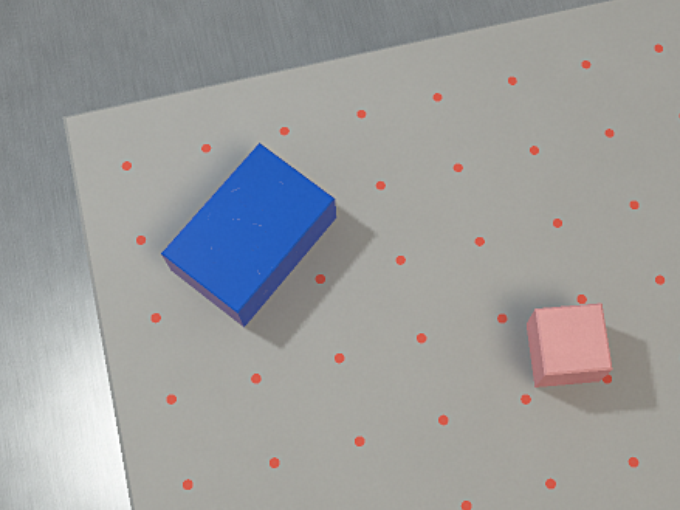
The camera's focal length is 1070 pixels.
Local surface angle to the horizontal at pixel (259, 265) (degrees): 0
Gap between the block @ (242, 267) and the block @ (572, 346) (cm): 10.8
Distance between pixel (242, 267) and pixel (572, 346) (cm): 15.6
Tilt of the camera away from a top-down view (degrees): 18
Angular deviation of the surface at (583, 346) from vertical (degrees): 90
